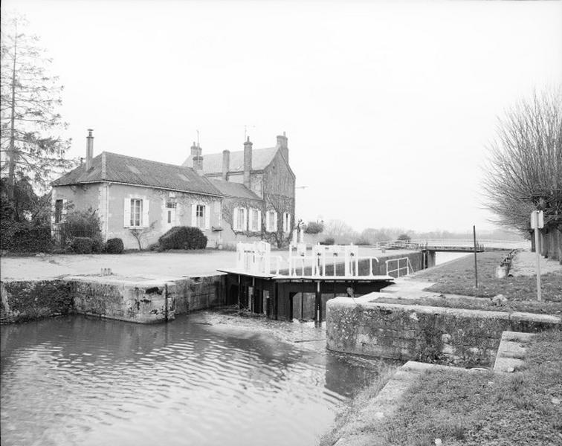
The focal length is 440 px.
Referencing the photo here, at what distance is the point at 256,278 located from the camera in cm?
1338

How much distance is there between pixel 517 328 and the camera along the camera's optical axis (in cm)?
704

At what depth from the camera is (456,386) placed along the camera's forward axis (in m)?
4.44

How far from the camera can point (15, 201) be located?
19.9 meters

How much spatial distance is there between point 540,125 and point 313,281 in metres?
9.25

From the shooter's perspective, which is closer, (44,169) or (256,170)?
(44,169)

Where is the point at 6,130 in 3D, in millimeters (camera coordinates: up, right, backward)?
(3945, -11707, -18828)

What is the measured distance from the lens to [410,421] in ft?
12.1

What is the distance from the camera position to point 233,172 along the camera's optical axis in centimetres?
3738

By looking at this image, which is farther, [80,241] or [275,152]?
[275,152]

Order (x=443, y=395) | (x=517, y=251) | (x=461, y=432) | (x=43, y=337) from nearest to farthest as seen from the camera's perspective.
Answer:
(x=461, y=432) → (x=443, y=395) → (x=43, y=337) → (x=517, y=251)

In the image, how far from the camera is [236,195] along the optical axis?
32.0m

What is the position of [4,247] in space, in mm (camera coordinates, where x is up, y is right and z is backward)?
(-1014, -11585, -18531)

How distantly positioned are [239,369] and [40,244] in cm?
1548

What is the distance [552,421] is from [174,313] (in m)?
9.93

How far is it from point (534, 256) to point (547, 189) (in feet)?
51.1

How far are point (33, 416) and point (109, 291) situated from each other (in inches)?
257

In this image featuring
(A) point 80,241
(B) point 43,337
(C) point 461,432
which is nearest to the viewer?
(C) point 461,432

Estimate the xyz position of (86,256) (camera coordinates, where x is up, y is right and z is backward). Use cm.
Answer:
(-146, -859, -1953)

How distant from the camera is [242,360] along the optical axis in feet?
26.8

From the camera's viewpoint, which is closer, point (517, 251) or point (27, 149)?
point (27, 149)

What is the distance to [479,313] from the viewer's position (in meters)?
7.46

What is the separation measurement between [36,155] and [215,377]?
59.8 ft
